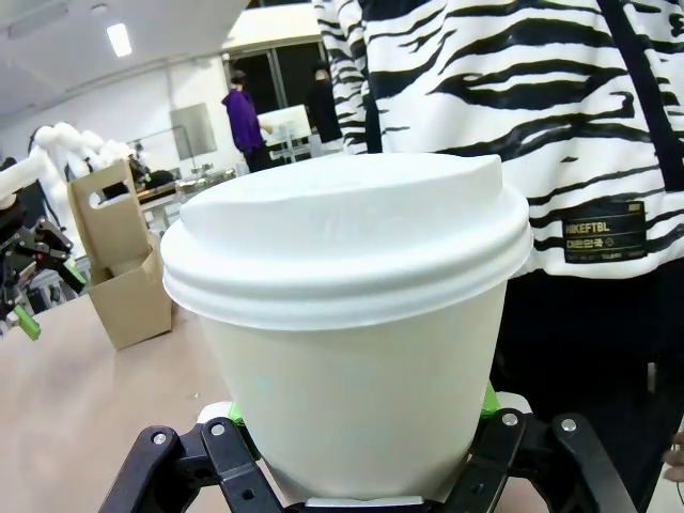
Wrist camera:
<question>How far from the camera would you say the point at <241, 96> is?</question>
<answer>3.86 m</answer>
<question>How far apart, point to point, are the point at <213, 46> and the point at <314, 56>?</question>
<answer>1.85 m</answer>
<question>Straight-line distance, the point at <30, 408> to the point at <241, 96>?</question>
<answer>4.11 m</answer>
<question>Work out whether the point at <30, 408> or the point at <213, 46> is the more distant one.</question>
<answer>the point at <213, 46></answer>
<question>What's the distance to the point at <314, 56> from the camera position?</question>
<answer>6.13 m</answer>
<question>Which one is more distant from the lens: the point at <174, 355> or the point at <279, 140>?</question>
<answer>the point at <279, 140></answer>
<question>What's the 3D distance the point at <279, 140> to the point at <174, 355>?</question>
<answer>4.53 m</answer>
